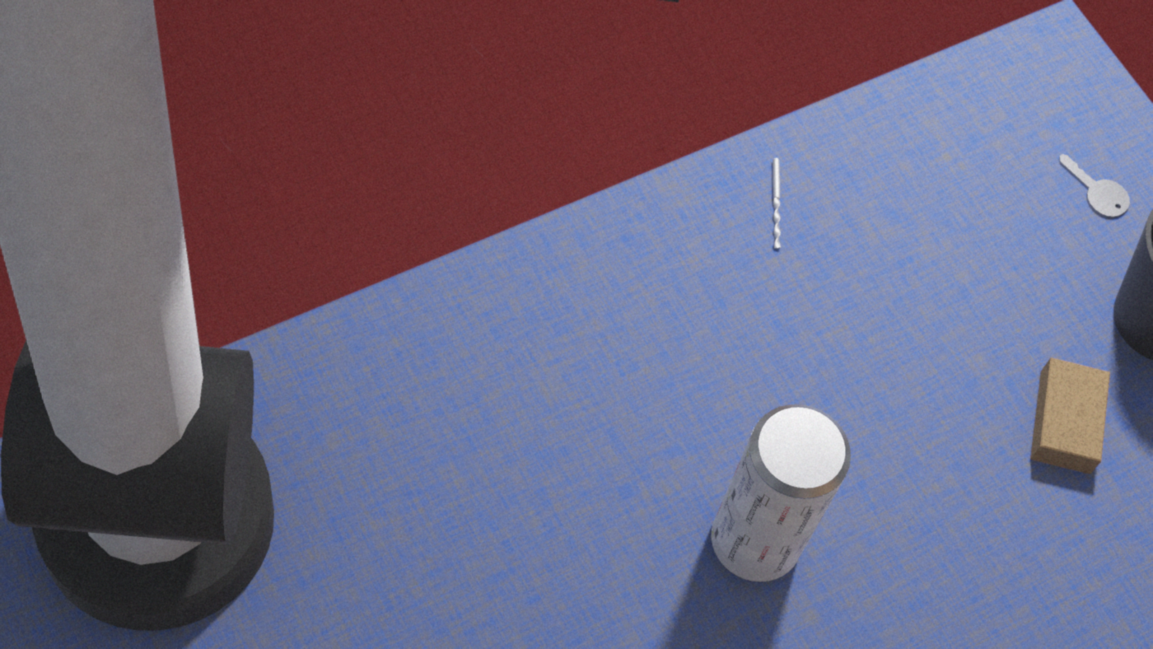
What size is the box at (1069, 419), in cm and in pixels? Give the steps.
Actual size ≈ 6.4 cm
Opposite edges: (1064, 467), (1077, 364)
Size in pixels = √((1077 − 1064)² + (467 − 364)²) = 104 px
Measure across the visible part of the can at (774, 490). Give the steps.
Actual size ≈ 5.1 cm
Opposite edges: (734, 473), (824, 512)
Size in pixels = √((824 − 734)² + (512 − 473)²) = 98 px
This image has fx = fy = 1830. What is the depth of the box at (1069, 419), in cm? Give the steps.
Distance = focal length × actual size ÷ size in pixels = 1830 × 6.4 ÷ 104 = 112.6 cm
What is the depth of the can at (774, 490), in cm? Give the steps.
Distance = focal length × actual size ÷ size in pixels = 1830 × 5.1 ÷ 98 = 95.2 cm
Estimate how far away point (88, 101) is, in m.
0.661
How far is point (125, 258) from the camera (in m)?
0.745
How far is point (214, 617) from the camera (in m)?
1.007
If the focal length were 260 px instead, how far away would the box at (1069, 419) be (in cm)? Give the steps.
Distance = focal length × actual size ÷ size in pixels = 260 × 6.4 ÷ 104 = 16.0 cm
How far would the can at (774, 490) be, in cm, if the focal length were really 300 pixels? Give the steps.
Distance = focal length × actual size ÷ size in pixels = 300 × 5.1 ÷ 98 = 15.6 cm
